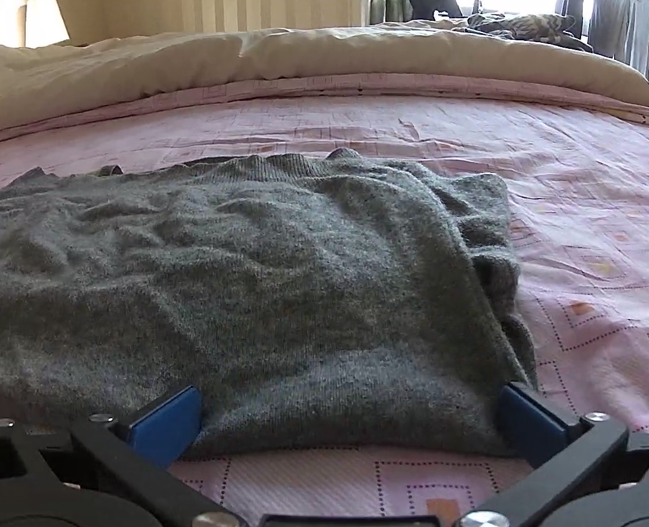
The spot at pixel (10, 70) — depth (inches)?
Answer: Its depth is about 34.8 inches.
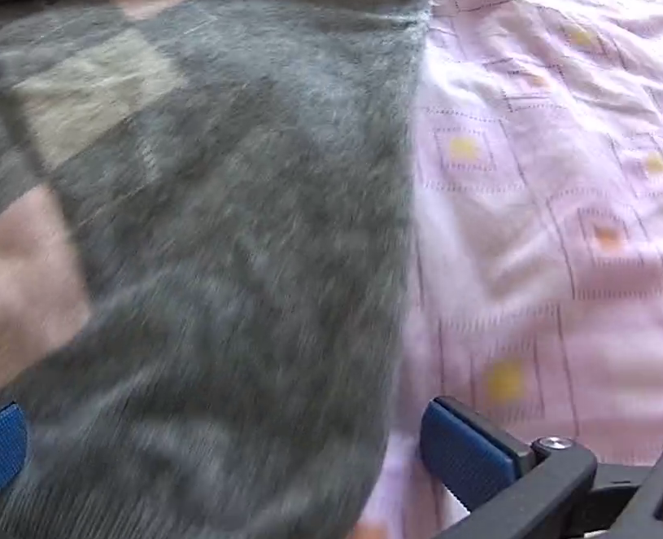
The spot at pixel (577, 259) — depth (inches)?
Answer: Its depth is about 6.8 inches.
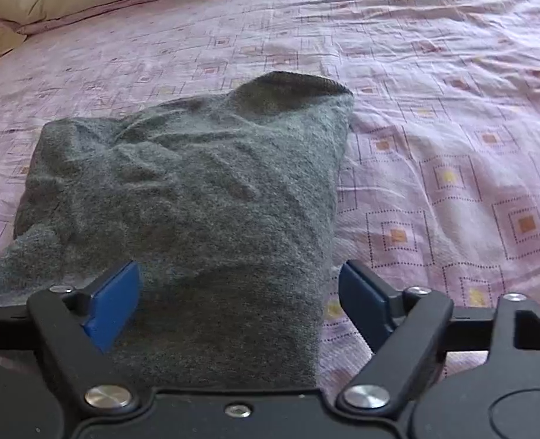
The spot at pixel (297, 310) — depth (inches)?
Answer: Its depth is about 7.4 inches.
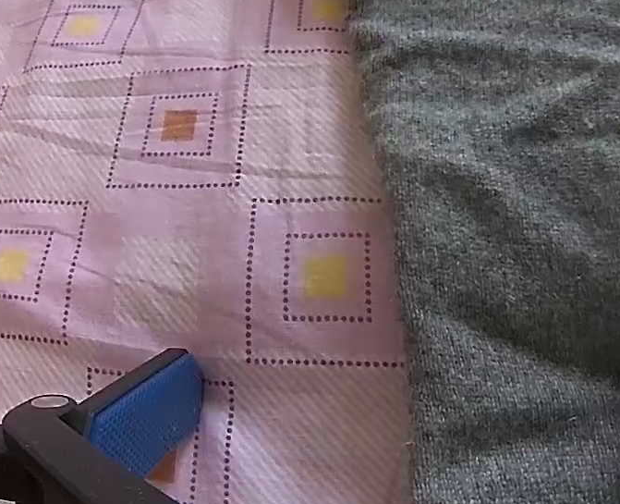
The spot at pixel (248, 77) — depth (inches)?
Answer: Its depth is about 6.9 inches.
